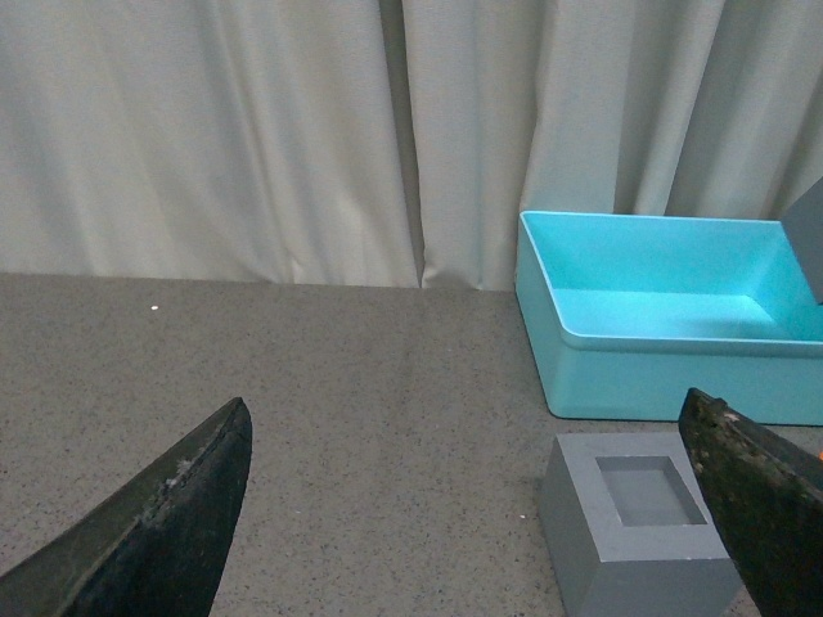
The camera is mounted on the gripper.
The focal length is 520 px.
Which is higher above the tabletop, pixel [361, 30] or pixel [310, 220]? pixel [361, 30]
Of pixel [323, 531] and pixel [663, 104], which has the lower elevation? pixel [323, 531]
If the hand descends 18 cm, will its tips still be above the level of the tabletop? yes
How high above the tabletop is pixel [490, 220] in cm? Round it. around 9 cm
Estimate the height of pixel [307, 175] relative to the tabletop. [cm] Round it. around 14 cm
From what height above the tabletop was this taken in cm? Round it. around 33 cm
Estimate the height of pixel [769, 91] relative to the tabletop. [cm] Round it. around 24 cm
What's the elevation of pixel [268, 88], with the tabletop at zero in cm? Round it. around 23 cm
